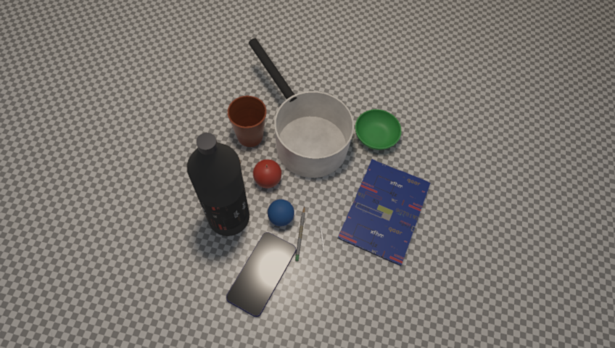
Operator: From where the camera is, is the pencil @ column 300, row 235 the more distant one compared to the surface at column 321, row 54?
Robot: No.
Operator: From where the camera is, is the ball @ column 281, row 212 the more distant one compared to the surface at column 289, row 40?
Robot: No.
Operator: From where the camera is, is the surface at column 592, row 57 the more distant one compared to the surface at column 135, row 212?
Robot: Yes.
Operator: From where the camera is, is the surface at column 518, row 21 the more distant one compared to the book @ column 384, row 212?
Robot: Yes.
Operator: From where the camera is, is the phone @ column 261, row 274 the more distant one compared to the surface at column 25, row 7?
Robot: No.
